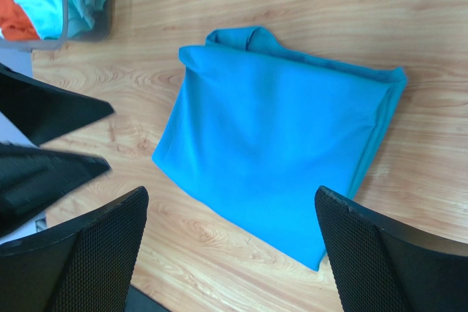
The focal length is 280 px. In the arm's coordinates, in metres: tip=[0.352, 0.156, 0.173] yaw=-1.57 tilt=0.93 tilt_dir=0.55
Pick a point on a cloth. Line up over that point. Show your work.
Cloth: at (283, 112)
Going straight down, the gripper lands at: (318, 157)
Error right in the picture: about -0.035 m
Error up in the picture: about 0.042 m
Picture right, in the arm's axes = (cos(yaw), sin(yaw)) = (cos(-1.57), sin(-1.57)) = (0.001, -1.000)
Picture up, in the arm's axes = (-sin(yaw), cos(yaw)) = (1.000, 0.001)
Move = error right * picture right + error up * picture up = -0.035 * (0.001, -1.000) + 0.042 * (1.000, 0.001) = (0.042, 0.035) m
Target = tip + move = (0.352, 0.156) + (0.042, 0.035) = (0.394, 0.191) m
Length of the move = sqrt(0.042^2 + 0.035^2) = 0.055 m
Already lined up (within 0.02 m)? 0.055 >= 0.02, so no
